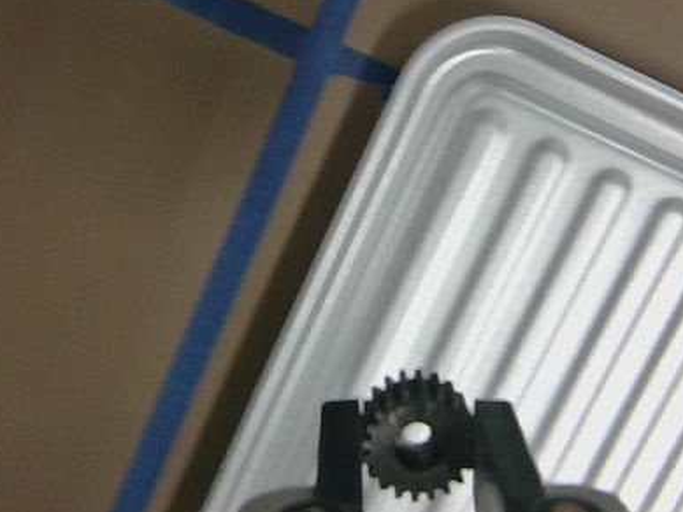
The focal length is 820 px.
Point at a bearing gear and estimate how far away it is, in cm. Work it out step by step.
Pixel: (416, 448)
Edges: (418, 372), (418, 497)
Size in the image = 497 - 372 = 125 px
Real size ≈ 2.3 cm
Distance = focal length * real size / size in the image = 820 * 2.3 / 125 = 15.1 cm
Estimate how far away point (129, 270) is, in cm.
24.0
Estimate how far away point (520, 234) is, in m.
0.238
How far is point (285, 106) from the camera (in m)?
0.234
